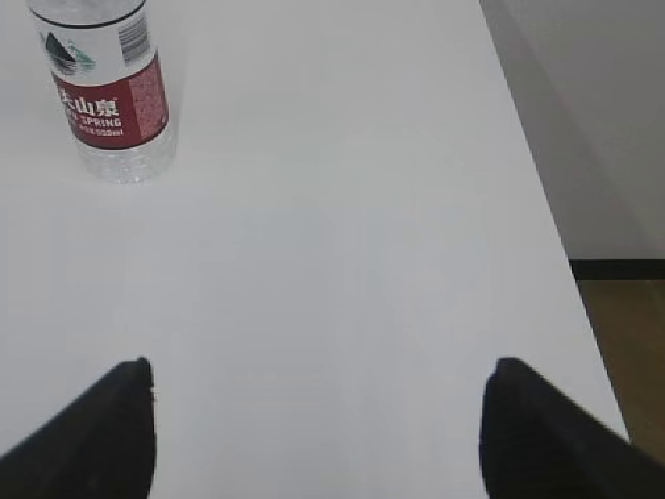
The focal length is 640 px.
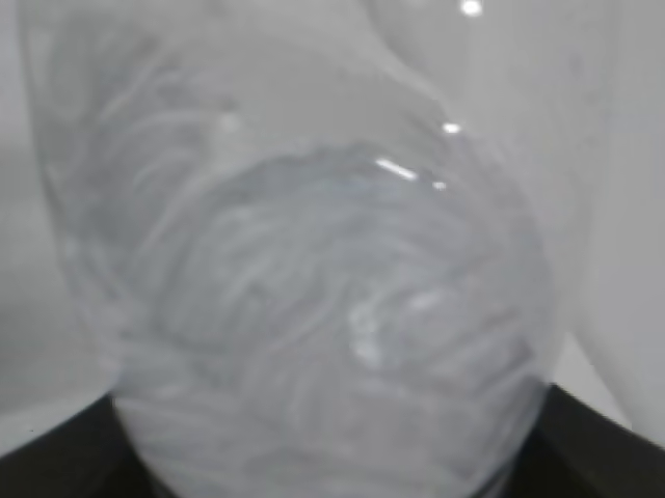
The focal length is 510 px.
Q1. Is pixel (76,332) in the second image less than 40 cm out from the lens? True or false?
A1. true

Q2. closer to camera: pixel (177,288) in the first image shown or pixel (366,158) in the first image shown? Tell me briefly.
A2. Pixel (177,288) in the first image shown is nearer the lens.

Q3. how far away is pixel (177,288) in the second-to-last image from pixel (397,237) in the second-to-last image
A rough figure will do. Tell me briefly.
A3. Somewhere around 15 cm.

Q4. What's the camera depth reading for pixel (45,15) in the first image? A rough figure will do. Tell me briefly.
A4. 33 cm from the camera.

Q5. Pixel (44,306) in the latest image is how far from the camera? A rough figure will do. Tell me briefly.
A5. Pixel (44,306) in the latest image sits about 24 cm away.

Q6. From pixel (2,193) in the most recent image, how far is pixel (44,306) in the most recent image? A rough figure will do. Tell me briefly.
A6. That's roughly 7 cm.

